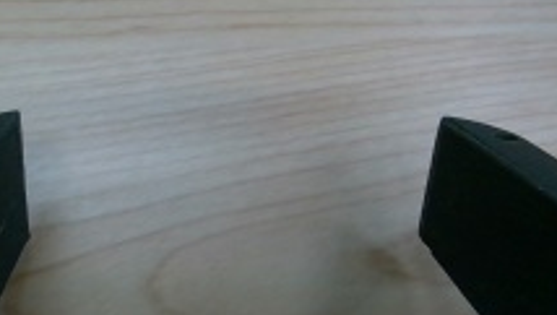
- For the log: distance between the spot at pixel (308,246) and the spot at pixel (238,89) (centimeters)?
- Best guess: 3.7 cm.
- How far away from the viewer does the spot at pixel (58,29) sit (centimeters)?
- It's 12.1 cm away.
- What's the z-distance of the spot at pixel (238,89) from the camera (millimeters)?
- About 124 mm.
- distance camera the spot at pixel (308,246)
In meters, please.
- I'd estimate 0.113 m.
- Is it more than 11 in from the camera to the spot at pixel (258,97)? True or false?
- False.
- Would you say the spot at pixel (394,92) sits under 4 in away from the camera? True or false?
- False.
